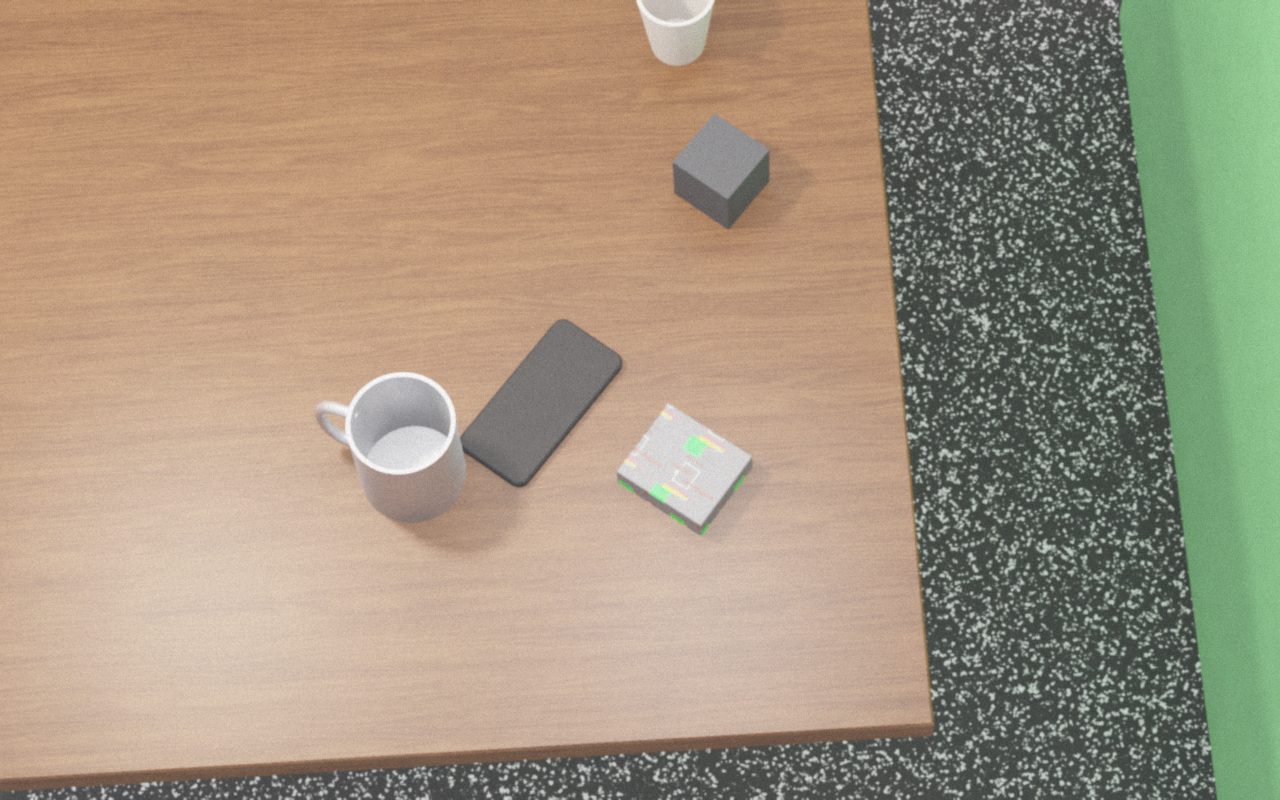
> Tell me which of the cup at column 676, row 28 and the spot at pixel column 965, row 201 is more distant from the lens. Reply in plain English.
The spot at pixel column 965, row 201 is the more distant one.
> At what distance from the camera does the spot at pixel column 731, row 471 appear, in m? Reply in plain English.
The depth is 2.65 meters.
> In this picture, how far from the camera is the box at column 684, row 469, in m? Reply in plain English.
That's 2.65 meters.
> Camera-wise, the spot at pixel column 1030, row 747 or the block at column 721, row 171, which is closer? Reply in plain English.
The closer one is the block at column 721, row 171.
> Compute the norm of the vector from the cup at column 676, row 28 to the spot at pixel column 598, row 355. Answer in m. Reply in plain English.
Estimated: 0.28 meters.
